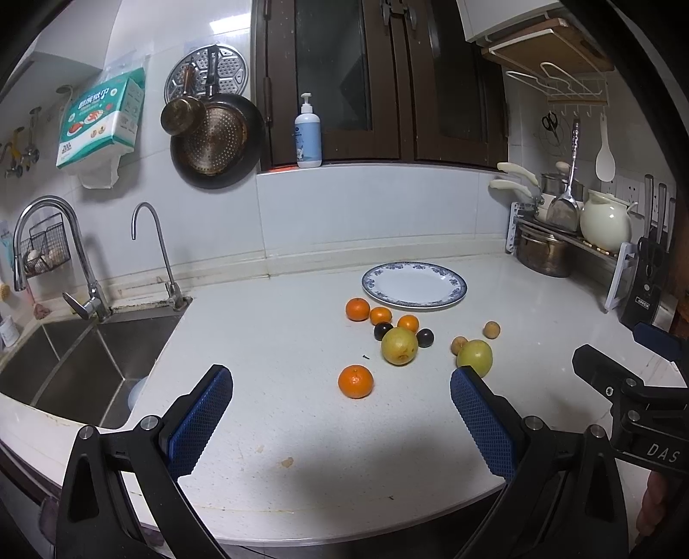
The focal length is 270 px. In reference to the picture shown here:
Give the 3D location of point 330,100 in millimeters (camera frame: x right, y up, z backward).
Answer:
(-25, 480, -537)

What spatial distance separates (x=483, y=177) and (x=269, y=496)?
2.656 ft

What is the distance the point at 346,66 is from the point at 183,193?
0.520 metres

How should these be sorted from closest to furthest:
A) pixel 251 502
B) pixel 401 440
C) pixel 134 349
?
pixel 251 502, pixel 401 440, pixel 134 349

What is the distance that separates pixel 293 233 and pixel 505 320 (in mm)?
492

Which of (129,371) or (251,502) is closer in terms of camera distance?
(251,502)

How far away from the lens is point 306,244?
2.050ft

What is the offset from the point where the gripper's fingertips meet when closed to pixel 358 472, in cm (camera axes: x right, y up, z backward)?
(1.6, -13.2, -7.2)

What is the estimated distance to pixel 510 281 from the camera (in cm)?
53.8

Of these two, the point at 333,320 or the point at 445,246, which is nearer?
the point at 333,320

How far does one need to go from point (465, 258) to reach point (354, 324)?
43.5cm

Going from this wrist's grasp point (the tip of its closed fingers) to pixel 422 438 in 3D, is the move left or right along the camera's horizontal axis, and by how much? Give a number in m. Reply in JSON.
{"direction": "right", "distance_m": 0.083}

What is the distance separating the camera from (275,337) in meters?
0.404

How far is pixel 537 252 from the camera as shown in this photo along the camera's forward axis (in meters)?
0.559

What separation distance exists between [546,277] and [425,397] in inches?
21.63

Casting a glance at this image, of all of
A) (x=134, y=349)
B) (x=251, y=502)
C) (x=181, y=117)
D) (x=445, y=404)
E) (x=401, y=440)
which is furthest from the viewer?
(x=134, y=349)

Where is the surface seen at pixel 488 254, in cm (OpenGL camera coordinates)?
(44.7, 11.3, -70.5)

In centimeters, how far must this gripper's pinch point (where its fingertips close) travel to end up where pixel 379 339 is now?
26.1

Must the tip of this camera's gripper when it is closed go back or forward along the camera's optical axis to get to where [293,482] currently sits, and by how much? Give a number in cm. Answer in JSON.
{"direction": "forward", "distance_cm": 6.2}

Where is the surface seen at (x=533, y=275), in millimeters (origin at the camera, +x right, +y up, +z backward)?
(509, 42, -561)

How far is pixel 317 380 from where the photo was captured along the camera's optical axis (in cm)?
31.9

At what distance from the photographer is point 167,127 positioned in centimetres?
37.0

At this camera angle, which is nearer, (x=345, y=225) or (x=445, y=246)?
(x=345, y=225)

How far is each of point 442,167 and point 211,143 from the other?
0.558 meters

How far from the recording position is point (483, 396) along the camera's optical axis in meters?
0.080

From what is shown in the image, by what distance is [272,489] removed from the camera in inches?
7.28

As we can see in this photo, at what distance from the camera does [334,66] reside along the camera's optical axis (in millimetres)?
492
